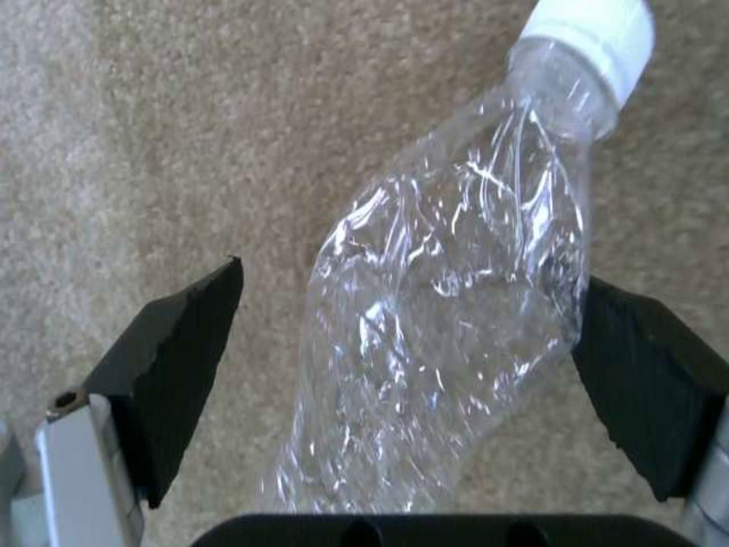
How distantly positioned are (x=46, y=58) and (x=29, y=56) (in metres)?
0.012

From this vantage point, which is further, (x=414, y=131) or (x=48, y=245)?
(x=48, y=245)

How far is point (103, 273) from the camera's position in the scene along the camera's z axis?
186 millimetres

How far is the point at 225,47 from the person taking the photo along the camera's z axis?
16.0 cm

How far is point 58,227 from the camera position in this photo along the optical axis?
19.2 cm

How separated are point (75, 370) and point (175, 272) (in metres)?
0.078

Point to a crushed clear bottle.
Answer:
[447,305]

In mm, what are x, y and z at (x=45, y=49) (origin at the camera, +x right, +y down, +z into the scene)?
(-164, -86, 187)

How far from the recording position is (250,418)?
0.171 metres

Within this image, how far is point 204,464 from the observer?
0.592ft

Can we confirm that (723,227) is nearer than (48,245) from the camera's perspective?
Yes

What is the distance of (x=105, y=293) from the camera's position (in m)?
0.187

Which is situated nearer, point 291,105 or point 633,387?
point 633,387

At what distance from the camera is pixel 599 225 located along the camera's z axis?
0.421ft

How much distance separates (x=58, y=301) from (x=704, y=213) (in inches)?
11.39

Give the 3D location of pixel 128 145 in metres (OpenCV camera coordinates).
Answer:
(-0.115, -0.047, 0.177)

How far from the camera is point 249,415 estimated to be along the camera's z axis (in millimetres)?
171

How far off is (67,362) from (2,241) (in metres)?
0.065
